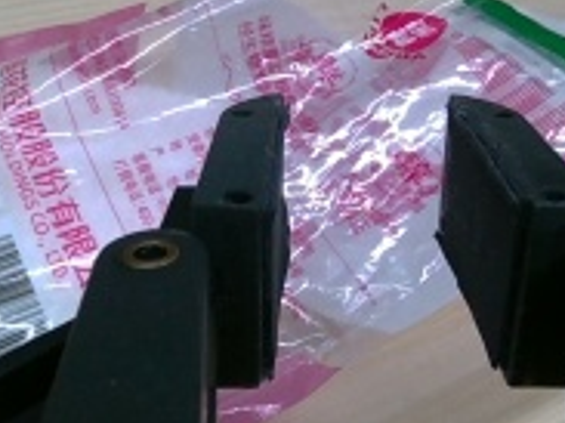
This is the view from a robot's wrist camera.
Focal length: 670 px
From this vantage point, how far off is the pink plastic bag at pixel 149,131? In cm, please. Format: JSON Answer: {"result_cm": 18.3}
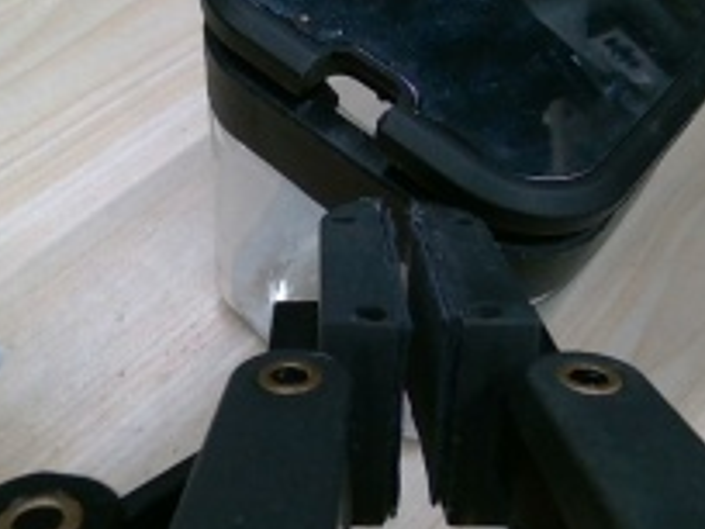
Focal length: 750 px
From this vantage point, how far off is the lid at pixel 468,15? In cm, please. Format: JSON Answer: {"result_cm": 11.9}
